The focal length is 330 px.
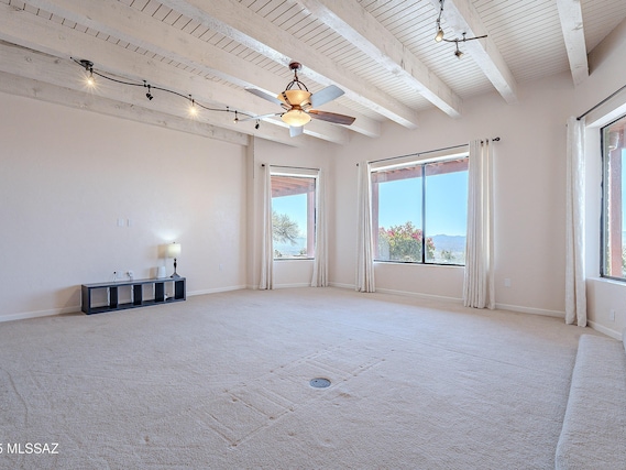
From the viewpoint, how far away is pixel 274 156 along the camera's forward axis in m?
7.33

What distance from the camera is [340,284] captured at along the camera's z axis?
7548 mm

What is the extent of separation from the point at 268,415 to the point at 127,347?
2104 mm

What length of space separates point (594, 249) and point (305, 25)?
4.54 meters

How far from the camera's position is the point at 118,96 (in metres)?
4.83

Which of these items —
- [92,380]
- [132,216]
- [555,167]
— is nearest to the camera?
[92,380]

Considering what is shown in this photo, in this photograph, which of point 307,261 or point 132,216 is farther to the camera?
point 307,261

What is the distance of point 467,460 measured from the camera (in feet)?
5.65

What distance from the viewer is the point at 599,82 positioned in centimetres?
410

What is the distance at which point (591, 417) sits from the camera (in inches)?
69.2

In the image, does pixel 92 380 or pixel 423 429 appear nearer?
pixel 423 429

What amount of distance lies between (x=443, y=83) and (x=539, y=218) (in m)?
2.53

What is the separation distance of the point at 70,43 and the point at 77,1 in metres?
0.88

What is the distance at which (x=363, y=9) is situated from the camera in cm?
338

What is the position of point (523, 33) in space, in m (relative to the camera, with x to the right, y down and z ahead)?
(2.44, -2.34, 3.82)

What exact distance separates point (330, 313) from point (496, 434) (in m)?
3.16

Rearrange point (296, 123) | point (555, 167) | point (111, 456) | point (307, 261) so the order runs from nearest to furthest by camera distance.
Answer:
point (111, 456) < point (296, 123) < point (555, 167) < point (307, 261)

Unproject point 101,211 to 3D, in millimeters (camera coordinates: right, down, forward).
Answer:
(-3441, -376, 5393)

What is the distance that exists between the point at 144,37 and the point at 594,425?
4.66 meters

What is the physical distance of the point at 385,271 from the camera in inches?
269

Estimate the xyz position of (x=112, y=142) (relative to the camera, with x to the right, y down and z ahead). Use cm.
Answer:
(-331, -153, 547)

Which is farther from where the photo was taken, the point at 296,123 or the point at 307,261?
the point at 307,261

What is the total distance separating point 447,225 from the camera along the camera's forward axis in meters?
6.09
